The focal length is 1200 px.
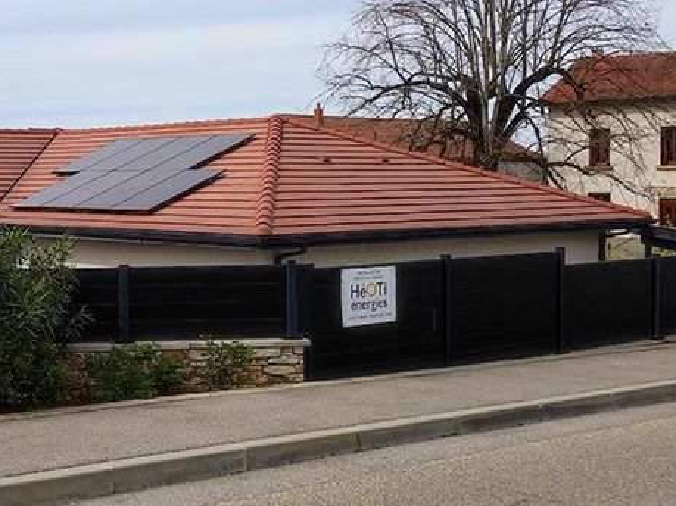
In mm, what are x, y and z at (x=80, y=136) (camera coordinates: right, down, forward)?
(-5406, -2469, 24730)

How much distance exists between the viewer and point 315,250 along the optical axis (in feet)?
50.9

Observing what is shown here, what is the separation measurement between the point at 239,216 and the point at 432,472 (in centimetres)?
653

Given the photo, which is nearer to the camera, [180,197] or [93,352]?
[93,352]

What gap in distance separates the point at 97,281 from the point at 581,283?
7.27 m

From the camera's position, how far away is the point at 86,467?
8685 millimetres

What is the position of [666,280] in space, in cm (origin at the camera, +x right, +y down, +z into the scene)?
(477, 39, 1858)

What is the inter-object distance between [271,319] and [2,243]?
316 cm

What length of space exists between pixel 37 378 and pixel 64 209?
7.43 m

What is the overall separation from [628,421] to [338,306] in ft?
10.9

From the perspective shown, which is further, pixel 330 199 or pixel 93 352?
pixel 330 199

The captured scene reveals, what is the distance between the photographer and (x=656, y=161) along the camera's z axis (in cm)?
4714

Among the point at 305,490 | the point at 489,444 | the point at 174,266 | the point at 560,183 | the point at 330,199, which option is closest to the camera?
the point at 305,490

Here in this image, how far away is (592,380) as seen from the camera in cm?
1387

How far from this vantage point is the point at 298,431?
10.2 m

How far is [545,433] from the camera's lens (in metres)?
11.3

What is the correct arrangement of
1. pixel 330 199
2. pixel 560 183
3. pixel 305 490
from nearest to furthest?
pixel 305 490
pixel 330 199
pixel 560 183

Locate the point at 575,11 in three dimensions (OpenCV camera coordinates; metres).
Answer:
(6.92, -7.18, 36.73)

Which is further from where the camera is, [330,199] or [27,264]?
[330,199]

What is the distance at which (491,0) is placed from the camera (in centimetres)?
3747

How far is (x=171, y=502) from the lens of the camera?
27.5 ft

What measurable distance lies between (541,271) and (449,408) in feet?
16.0

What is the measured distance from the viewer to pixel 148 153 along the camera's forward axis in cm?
2061
